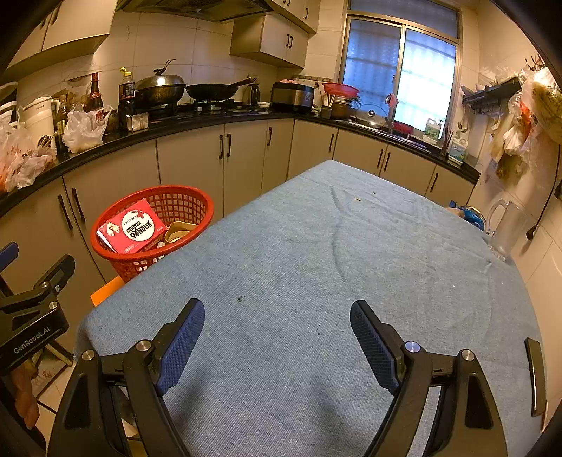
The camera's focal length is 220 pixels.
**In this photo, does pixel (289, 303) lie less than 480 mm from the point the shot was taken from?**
Yes.

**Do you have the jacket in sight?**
No.

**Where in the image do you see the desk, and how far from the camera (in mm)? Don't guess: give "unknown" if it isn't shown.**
(316, 264), 254 mm

